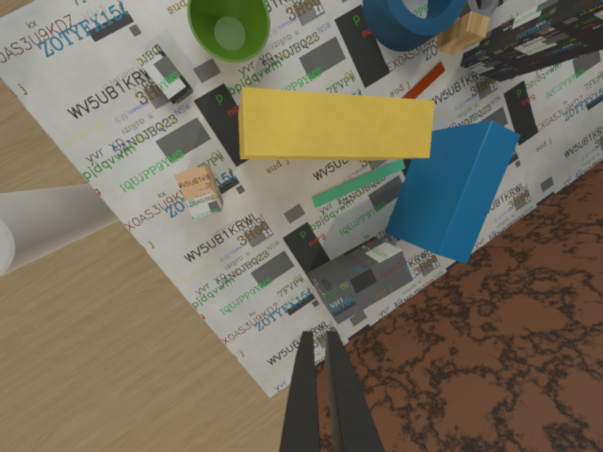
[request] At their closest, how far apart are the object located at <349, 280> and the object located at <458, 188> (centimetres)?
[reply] about 1.7 centimeters
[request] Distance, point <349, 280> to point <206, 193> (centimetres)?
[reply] about 19.0 centimeters
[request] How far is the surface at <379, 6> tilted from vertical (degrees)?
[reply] about 0 deg
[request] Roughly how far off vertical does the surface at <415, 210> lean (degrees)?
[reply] about 0 deg
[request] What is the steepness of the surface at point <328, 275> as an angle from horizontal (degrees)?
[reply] about 90 deg
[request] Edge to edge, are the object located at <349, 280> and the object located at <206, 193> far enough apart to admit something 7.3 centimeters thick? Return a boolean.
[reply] true
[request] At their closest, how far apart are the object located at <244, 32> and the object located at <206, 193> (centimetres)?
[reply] about 10.7 centimeters
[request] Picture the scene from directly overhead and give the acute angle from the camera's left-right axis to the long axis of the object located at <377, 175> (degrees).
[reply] about 22 deg
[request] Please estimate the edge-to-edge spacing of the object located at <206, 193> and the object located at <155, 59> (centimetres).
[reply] about 7.3 centimeters
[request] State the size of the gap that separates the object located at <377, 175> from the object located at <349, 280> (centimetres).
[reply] about 7.6 centimeters
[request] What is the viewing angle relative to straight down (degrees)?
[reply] about 18 deg
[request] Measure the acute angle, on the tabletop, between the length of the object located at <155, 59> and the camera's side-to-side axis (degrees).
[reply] about 53 deg
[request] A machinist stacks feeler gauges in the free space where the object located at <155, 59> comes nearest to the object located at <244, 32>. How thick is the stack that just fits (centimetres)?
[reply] about 3.7 centimeters
